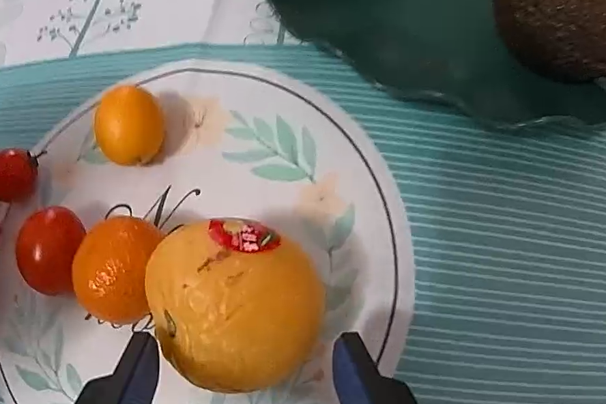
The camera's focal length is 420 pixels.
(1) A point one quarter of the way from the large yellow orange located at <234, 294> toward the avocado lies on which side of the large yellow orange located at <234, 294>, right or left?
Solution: Right.
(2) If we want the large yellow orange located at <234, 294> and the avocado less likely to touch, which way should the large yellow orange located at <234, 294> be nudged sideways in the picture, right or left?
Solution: Left.
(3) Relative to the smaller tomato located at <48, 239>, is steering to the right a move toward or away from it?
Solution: Away from.
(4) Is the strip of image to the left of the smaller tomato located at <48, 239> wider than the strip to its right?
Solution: No.
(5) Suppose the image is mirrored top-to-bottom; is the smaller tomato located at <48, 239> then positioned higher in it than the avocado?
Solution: Yes.
